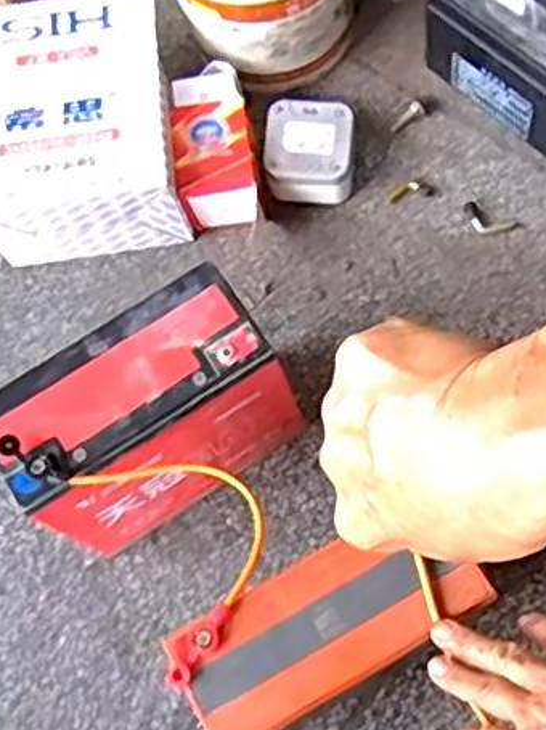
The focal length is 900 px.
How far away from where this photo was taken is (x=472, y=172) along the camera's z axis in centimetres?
76.7

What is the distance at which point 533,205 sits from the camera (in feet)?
2.460

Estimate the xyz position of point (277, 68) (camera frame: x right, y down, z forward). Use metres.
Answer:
(0.005, -0.247, 0.787)

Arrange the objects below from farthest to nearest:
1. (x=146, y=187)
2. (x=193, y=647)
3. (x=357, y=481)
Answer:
1. (x=146, y=187)
2. (x=193, y=647)
3. (x=357, y=481)

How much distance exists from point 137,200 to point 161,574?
28.5 cm

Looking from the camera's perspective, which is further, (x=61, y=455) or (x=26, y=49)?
(x=26, y=49)

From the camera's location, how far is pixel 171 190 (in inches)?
28.27

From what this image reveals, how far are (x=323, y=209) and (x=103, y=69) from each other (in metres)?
0.202

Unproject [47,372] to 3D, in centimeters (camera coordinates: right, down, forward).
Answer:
(-13.6, 0.6, 56.9)

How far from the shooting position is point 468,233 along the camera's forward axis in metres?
0.749

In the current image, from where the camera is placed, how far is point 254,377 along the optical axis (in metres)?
0.592

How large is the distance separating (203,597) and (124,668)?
7.7 cm

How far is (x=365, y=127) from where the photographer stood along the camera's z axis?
2.620 feet

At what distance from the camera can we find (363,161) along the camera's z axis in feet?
2.586

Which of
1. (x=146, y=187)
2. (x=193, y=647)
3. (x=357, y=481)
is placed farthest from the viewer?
(x=146, y=187)

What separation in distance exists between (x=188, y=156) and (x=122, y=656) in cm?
39.1

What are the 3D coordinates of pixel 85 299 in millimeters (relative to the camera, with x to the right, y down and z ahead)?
(-154, -52, 780)

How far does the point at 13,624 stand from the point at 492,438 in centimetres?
54.6

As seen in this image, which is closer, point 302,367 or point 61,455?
point 61,455

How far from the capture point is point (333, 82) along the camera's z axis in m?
0.814

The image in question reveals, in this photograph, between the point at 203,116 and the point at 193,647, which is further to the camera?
the point at 203,116

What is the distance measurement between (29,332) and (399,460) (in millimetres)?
555

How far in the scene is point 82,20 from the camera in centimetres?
76.1
